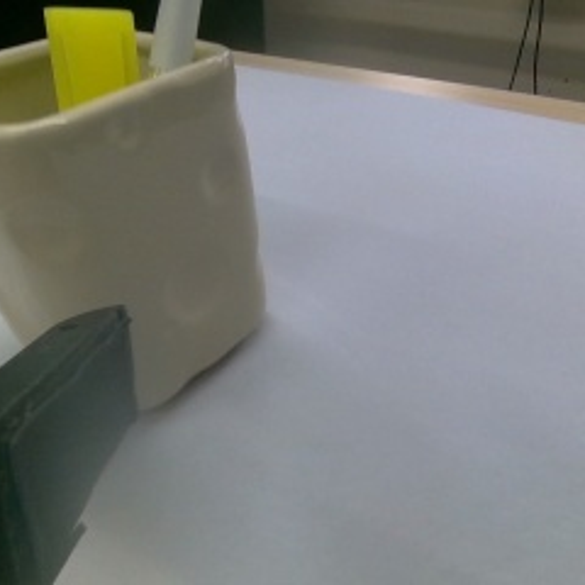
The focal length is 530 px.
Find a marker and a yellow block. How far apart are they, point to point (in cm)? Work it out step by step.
Marker: at (169, 42), depth ≈ 15.8 cm
Yellow block: at (93, 52), depth ≈ 15.0 cm
Offset across the image ≈ 2.0 cm
Depth offset = 15.8 - 15.0 = 0.8 cm
Distance = √(offset across the image² + depth offset²) = √(2.0² + 0.8²) = 2.2 cm
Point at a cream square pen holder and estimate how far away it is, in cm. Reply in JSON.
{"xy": [93, 196], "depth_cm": 13.3}
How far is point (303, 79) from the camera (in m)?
0.46
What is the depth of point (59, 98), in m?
0.15
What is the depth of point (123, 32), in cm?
15.3
